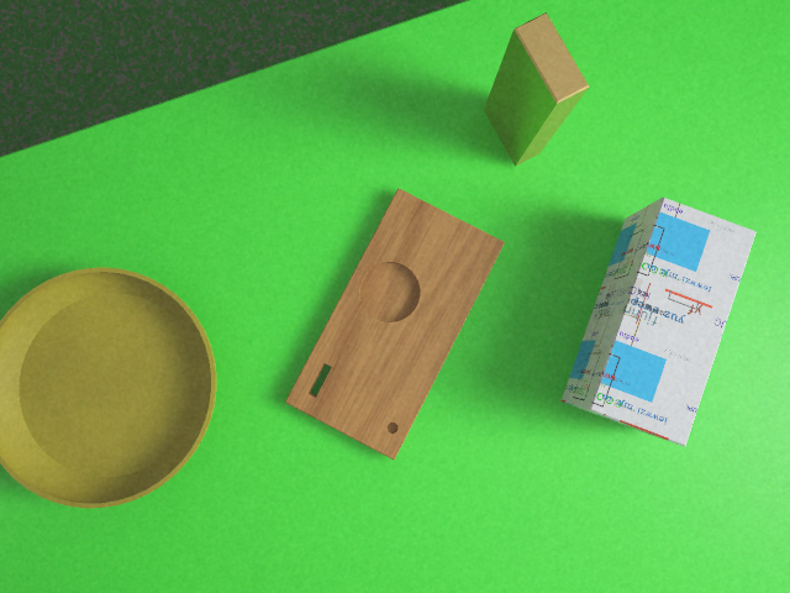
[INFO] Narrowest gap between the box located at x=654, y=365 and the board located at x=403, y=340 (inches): 2.5 inches
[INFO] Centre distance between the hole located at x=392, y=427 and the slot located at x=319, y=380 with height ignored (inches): 2.0 inches
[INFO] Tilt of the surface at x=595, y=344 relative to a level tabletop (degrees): 90 degrees
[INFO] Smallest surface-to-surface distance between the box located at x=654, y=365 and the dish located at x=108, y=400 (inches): 7.9 inches
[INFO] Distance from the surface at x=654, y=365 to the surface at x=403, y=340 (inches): 5.4 inches
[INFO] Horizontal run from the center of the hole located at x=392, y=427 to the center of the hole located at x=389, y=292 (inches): 3.1 inches
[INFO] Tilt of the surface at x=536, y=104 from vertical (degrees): 0 degrees
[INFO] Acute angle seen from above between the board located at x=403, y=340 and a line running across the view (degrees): 63 degrees
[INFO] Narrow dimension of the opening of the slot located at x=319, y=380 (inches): 0.2 inches
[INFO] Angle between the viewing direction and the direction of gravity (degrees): 5 degrees
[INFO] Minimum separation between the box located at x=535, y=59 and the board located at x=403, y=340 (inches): 1.9 inches
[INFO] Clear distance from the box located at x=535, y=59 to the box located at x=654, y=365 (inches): 2.6 inches
